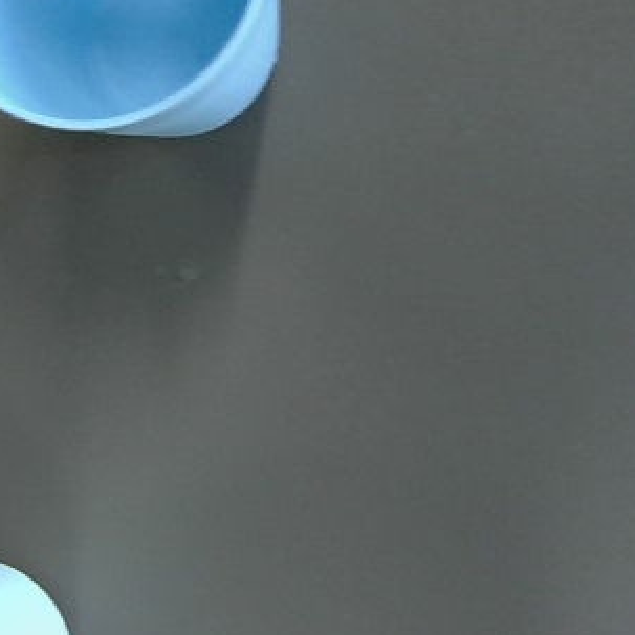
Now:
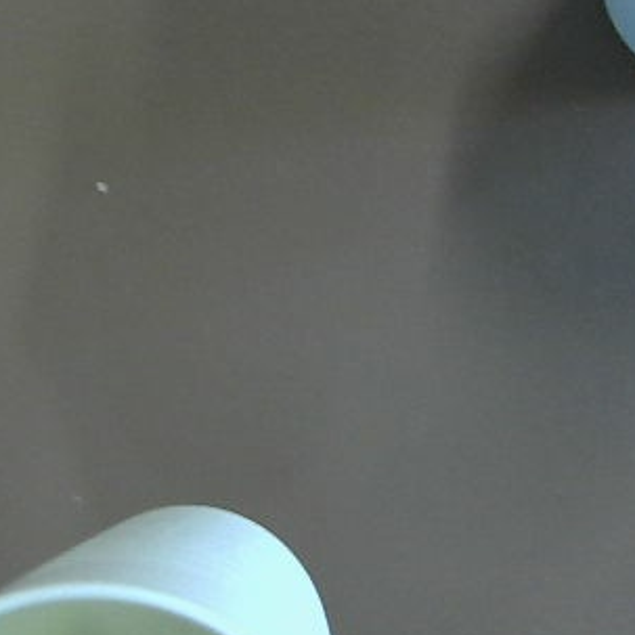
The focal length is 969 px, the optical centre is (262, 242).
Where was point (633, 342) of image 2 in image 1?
[131, 345]
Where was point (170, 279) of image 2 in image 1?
out of view
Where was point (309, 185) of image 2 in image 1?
out of view
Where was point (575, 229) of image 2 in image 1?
[80, 254]
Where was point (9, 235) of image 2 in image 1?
out of view
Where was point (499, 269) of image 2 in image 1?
[24, 291]
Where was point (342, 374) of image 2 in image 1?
out of view
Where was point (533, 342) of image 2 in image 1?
[53, 351]
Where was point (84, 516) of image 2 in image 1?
out of view
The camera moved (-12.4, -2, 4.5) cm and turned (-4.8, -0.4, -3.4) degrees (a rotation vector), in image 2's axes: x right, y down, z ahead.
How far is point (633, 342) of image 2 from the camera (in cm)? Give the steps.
Match in image 1: (131, 345)
Lens distortion: small
Corrected for the turn = (131, 345) rotated by (4.8, 0.4, 3.4) degrees = (135, 256)
Parallax in x = 135 - 633 = -498 px
Pixels from centre = 135 - 262 = -127 px
Depth = (focal length × move right - pixels from centre × move ahead) / parallax = (969 × (-12.4) - (-127) × 4.5) / (-498) = (-12015.6 - (-571.5)) / (-498) = -11444.1 / (-498) = 23.0 cm
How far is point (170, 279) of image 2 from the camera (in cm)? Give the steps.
Match in image 1: out of view, so can't triangulate
Depth by eye ≈ 24.7 cm
